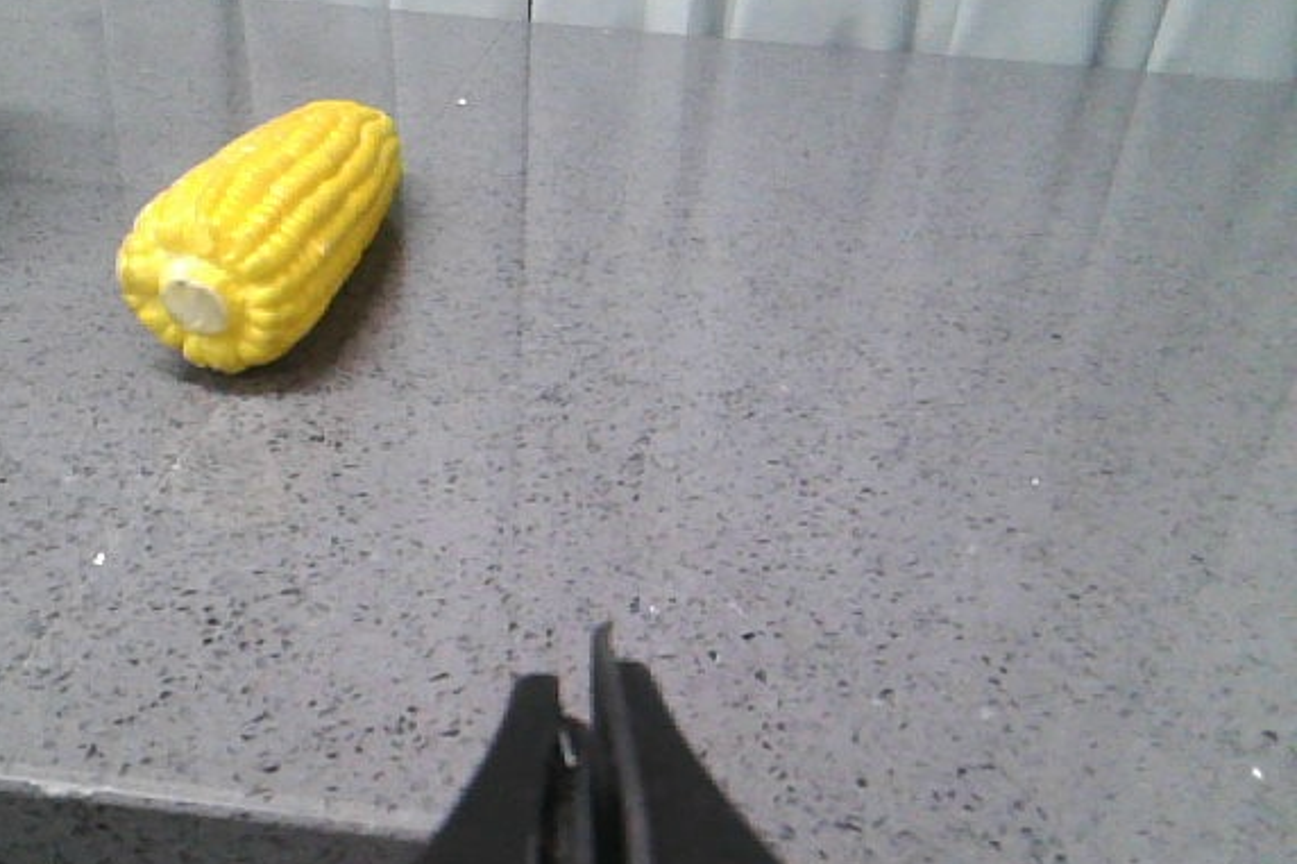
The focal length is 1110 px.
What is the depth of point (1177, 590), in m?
0.248
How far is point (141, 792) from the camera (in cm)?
18.4
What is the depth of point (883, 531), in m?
0.260
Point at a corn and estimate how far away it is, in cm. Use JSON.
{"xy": [236, 259], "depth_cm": 27.8}
